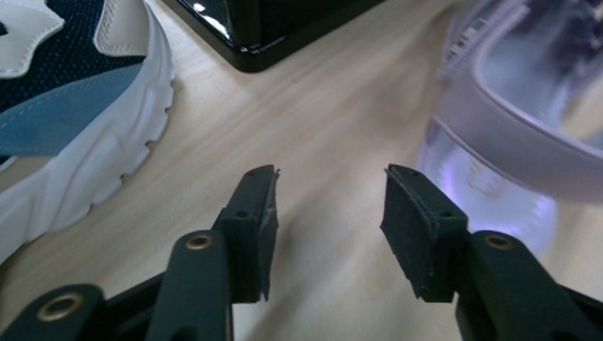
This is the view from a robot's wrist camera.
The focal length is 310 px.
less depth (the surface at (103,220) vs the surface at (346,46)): surface at (103,220)
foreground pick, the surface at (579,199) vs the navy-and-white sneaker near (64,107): surface at (579,199)
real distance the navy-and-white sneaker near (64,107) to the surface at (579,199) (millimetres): 163
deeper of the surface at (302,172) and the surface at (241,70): surface at (241,70)
